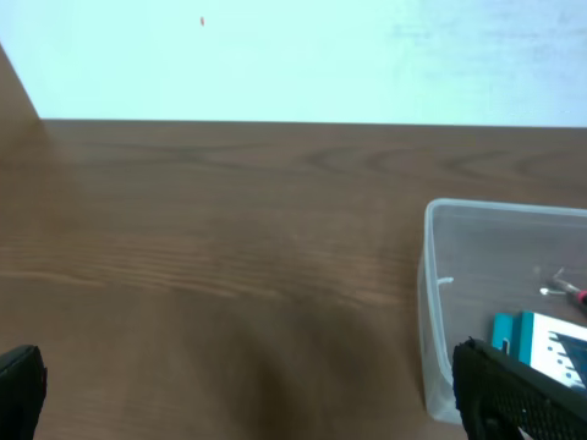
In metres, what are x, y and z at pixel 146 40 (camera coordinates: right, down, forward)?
(-0.229, -0.277, 0.595)

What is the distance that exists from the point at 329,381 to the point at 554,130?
0.55m

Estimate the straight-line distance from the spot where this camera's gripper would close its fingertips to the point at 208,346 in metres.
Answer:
0.33

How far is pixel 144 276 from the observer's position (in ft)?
1.50

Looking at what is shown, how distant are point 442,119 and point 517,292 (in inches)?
12.59

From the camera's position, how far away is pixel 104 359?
385mm

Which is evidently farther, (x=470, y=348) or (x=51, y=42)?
(x=51, y=42)

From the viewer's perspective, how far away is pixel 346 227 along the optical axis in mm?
508

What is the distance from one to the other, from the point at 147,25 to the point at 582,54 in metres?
0.61

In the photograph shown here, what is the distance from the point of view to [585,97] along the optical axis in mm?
608

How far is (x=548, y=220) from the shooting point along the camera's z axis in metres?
0.40

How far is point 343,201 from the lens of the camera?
543 mm

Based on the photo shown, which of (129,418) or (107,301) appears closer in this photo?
(129,418)

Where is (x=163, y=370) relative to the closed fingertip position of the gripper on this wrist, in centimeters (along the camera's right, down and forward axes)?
(-11.9, 11.3, 28.2)

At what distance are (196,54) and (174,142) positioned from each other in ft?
0.47

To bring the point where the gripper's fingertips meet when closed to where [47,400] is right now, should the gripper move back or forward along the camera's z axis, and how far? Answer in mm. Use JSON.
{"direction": "back", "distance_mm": 17}

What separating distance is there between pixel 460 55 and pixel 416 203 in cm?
22.7

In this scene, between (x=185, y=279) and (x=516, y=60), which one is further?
(x=516, y=60)

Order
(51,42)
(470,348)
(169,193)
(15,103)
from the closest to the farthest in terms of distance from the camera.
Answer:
(470,348) → (169,193) → (51,42) → (15,103)

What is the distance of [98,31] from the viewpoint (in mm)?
589

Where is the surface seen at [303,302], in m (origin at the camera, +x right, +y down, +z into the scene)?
(0.010, 0.089, 0.432)

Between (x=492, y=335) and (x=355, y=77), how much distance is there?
0.41 metres

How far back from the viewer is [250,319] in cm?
41.7

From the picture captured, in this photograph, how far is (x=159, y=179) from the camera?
0.59m

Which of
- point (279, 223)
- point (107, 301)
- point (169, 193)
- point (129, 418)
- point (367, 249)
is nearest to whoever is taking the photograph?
point (129, 418)

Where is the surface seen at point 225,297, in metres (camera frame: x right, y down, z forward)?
(-0.076, 0.086, 0.436)

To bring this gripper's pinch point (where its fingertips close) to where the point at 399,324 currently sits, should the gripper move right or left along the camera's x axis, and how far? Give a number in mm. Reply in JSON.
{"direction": "right", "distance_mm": 115}
